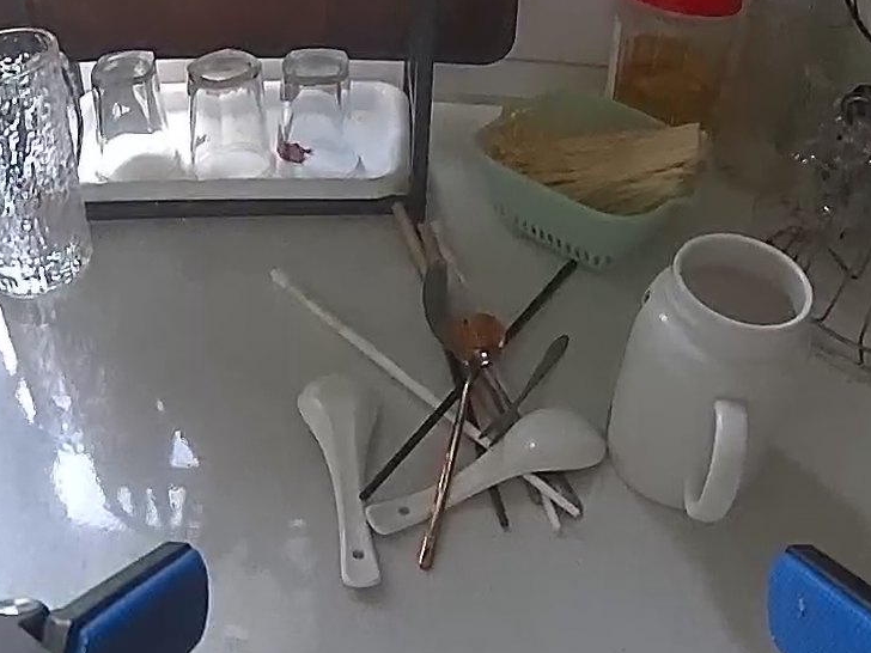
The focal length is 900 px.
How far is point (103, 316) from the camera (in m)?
0.524
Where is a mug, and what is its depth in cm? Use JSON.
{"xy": [702, 385], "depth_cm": 40.3}
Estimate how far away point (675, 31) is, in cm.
60.7
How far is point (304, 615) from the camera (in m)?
0.397
